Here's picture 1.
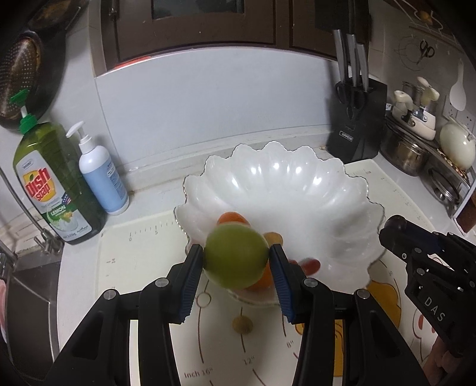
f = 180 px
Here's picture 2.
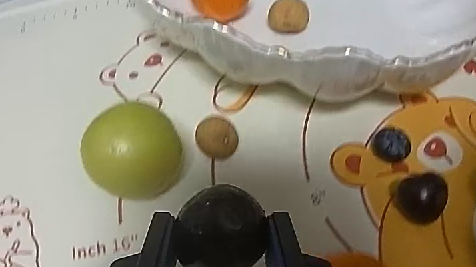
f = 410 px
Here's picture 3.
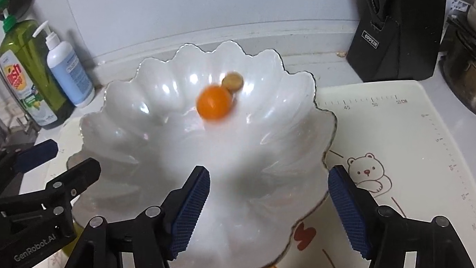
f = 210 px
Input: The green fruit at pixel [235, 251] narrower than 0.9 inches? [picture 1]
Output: no
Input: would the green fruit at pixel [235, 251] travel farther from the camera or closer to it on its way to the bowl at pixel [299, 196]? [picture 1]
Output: farther
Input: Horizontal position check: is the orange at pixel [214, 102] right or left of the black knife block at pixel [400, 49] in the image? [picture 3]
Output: left
